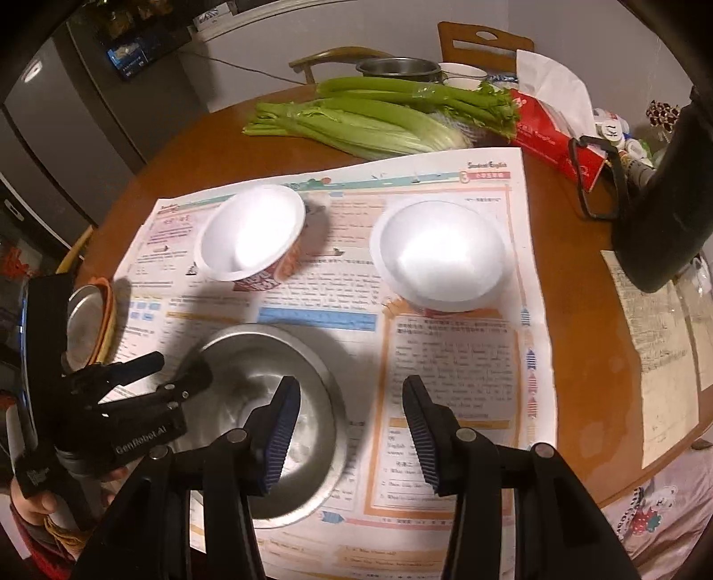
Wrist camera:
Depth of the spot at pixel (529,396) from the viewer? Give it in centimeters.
~17.8 cm
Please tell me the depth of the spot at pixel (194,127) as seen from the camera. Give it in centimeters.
~52.1 cm
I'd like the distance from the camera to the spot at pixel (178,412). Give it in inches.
~5.0 in
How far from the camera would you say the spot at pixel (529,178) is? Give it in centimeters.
~27.8 cm
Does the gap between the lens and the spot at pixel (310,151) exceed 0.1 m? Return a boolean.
True
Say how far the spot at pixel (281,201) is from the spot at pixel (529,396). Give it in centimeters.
~27.4 cm
